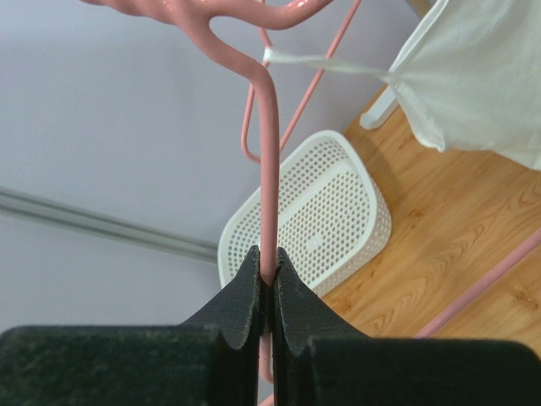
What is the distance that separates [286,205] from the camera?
2.493 feet

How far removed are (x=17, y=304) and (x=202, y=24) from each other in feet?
1.84

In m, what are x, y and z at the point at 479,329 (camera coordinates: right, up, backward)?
(0.254, -0.154, -0.463)

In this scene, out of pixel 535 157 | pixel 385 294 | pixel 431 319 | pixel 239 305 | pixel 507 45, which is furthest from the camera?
pixel 385 294

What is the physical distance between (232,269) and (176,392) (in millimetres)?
746

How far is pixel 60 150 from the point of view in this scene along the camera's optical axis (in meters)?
0.58

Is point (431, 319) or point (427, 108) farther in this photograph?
point (431, 319)

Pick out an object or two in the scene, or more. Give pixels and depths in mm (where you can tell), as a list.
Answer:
- pink hanger (268, 161)
- basket (305, 223): 730 mm

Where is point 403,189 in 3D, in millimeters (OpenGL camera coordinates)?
(207, 20, -600)

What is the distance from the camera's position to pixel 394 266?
1.887 feet

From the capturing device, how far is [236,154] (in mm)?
699

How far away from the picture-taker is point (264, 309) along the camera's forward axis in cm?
8.9

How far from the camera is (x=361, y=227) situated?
0.63 metres

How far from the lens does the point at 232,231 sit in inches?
30.93

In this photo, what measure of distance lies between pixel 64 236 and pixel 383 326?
52.0 cm

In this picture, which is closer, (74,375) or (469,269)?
(74,375)

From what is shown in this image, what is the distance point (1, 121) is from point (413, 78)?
525mm

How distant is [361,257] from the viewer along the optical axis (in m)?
0.57
